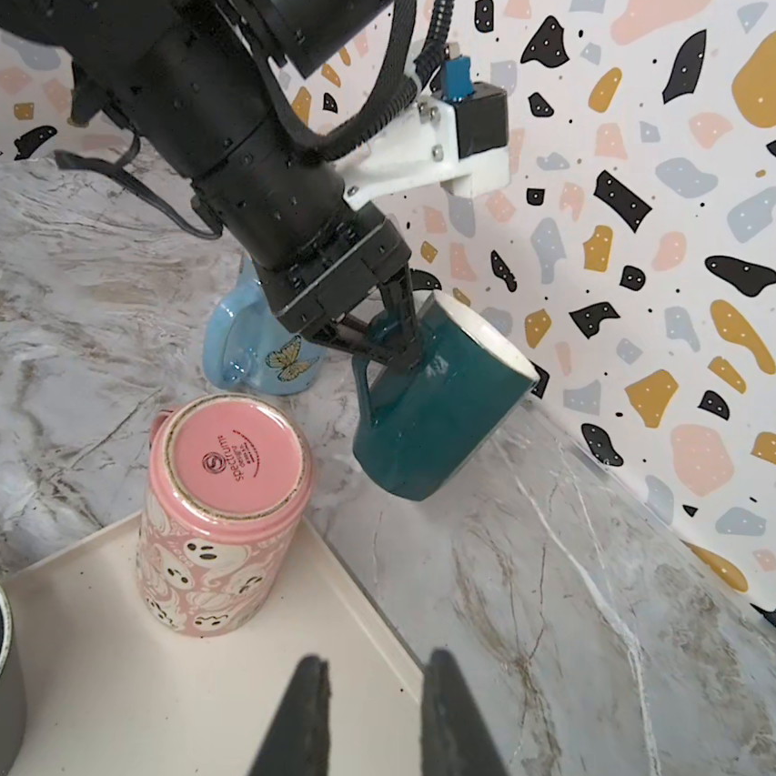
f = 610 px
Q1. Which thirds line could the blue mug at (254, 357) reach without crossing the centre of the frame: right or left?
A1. Left

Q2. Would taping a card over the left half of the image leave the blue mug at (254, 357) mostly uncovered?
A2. No

